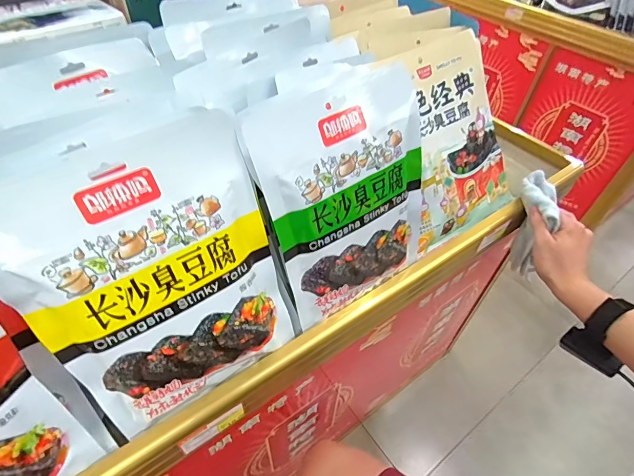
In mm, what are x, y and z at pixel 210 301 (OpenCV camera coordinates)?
(-91, 55, 322)

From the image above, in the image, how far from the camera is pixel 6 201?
0.884 feet

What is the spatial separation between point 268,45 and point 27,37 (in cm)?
24.7

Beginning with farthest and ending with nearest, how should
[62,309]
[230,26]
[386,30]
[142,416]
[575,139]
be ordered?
1. [575,139]
2. [386,30]
3. [230,26]
4. [142,416]
5. [62,309]

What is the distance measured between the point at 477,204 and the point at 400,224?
20.9 centimetres

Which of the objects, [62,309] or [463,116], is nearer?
[62,309]

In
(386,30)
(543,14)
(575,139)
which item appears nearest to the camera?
(386,30)

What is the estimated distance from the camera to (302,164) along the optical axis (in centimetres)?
32.3

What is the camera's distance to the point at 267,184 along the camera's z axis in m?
0.312

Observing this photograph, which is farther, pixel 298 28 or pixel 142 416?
pixel 298 28

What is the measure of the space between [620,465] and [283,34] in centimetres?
133.9

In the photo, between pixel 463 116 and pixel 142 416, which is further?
pixel 463 116

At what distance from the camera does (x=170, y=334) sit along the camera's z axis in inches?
12.30

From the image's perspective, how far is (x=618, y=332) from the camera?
0.452 m

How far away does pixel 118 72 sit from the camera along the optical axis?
0.397 meters

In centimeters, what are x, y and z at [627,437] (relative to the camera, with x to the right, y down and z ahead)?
(86.6, 55.7, 104.5)

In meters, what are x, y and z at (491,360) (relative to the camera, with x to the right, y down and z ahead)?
(0.545, 0.384, 1.172)

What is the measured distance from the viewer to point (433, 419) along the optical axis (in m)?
1.083

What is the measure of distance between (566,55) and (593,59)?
0.292ft

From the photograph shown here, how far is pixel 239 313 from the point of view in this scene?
0.347 metres

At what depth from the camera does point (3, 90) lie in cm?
34.4

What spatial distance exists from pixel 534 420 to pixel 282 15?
1220 mm

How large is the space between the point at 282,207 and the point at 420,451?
103.9 centimetres
